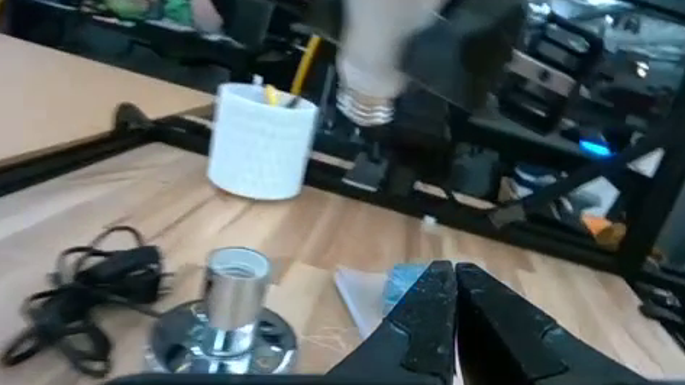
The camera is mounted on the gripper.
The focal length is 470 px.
Along the camera's viewing axis, the shiny round socket is 29.2 centimeters out.
In reality, the shiny round socket is 3.6 centimeters wide.
